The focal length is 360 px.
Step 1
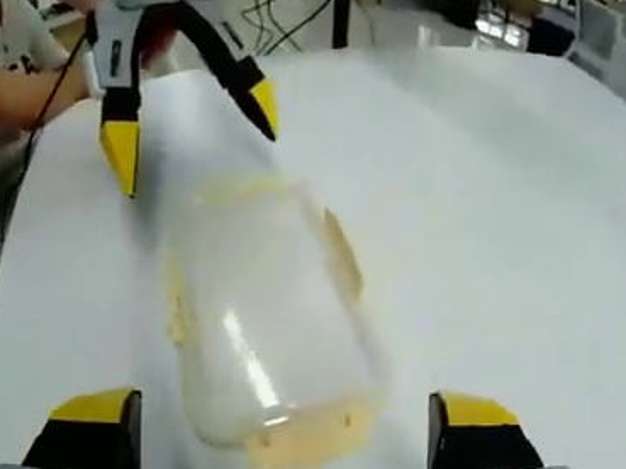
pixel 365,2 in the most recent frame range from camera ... 408 centimeters
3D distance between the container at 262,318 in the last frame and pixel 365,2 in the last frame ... 506 centimeters
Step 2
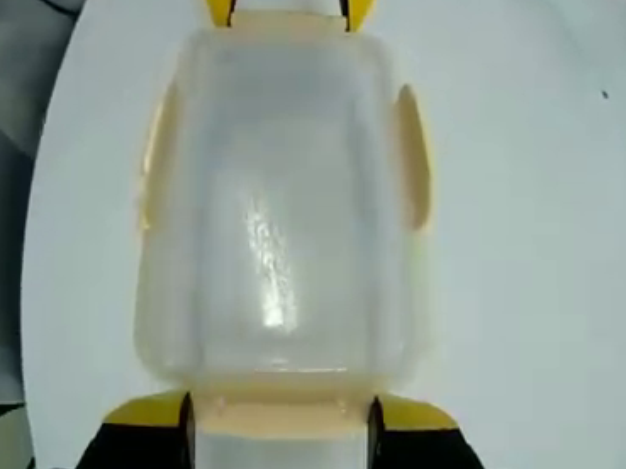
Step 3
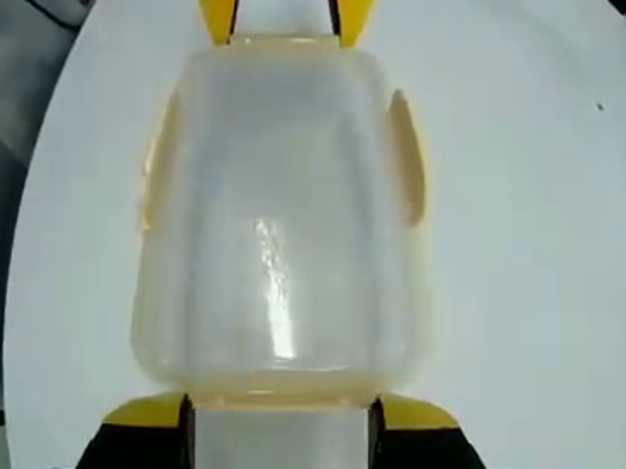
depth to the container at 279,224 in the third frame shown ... 19 centimeters
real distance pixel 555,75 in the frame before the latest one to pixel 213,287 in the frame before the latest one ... 40 centimeters
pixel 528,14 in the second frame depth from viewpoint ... 34 centimeters
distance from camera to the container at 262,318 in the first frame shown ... 21 centimeters
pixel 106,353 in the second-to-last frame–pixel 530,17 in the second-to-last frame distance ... 56 centimeters
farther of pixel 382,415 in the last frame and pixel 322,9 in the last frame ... pixel 322,9 in the last frame
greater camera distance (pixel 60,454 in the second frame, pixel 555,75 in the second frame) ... pixel 555,75 in the second frame
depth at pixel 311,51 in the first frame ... 53 centimeters
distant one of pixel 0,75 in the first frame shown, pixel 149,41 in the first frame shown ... pixel 0,75 in the first frame shown
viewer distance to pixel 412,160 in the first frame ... 32 centimeters
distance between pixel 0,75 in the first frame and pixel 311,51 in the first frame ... 48 centimeters
